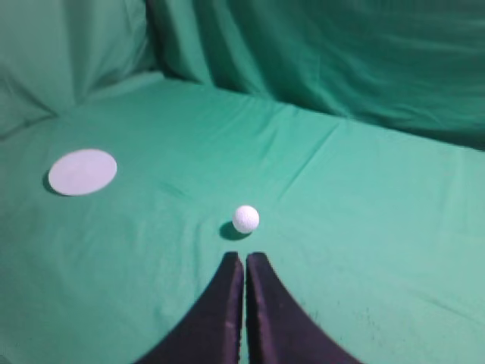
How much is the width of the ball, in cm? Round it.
4 centimeters.

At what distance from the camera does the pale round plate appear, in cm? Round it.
71 centimeters.

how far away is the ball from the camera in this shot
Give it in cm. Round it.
54 centimeters.

